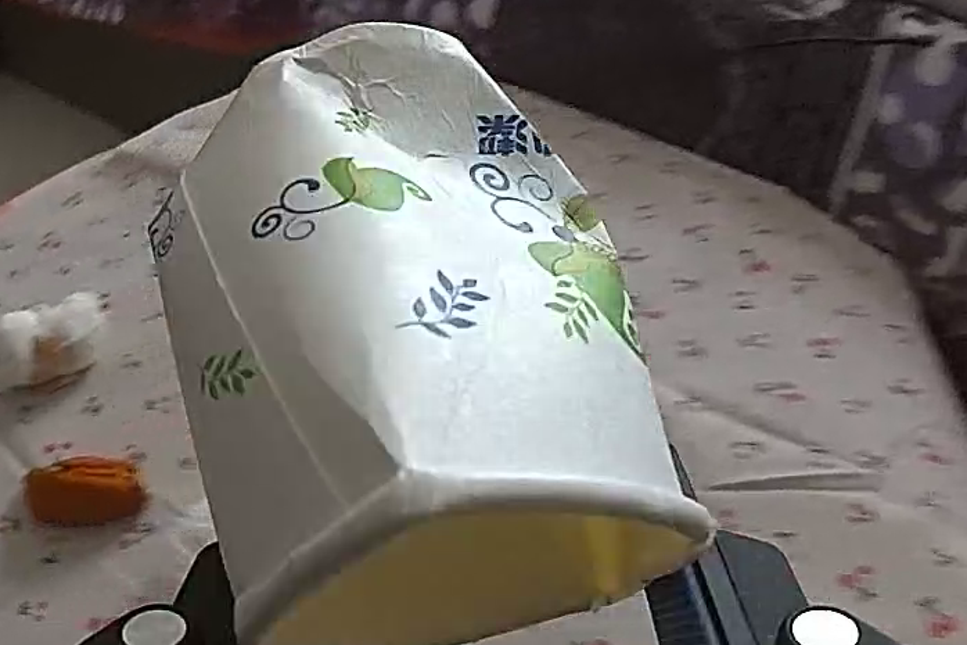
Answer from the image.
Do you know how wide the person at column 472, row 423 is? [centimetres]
not in frame
At which pixel can you see the tabletop, and how far away, in centimetres?
column 775, row 326, 39.9 cm
Is there a crushed paper cup in view?
yes
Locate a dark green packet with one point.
not in view
